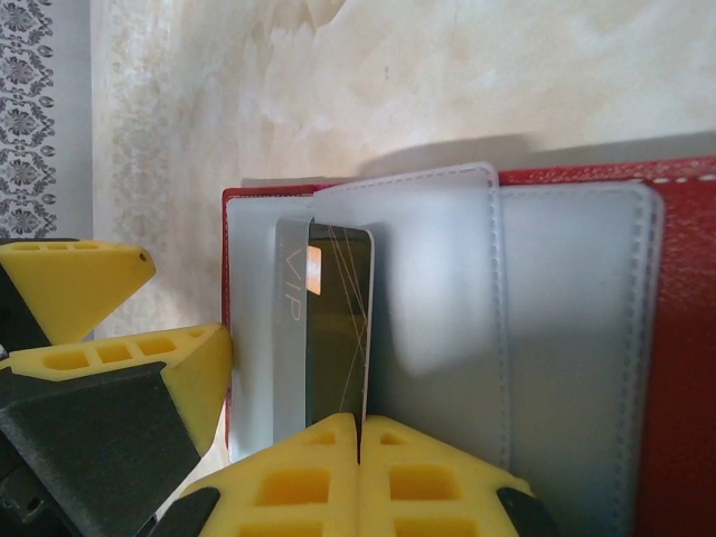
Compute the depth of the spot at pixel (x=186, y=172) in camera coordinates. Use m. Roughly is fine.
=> 0.23 m
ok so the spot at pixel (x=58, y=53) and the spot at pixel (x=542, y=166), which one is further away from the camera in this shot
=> the spot at pixel (x=58, y=53)
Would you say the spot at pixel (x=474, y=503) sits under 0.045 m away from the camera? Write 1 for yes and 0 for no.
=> 0
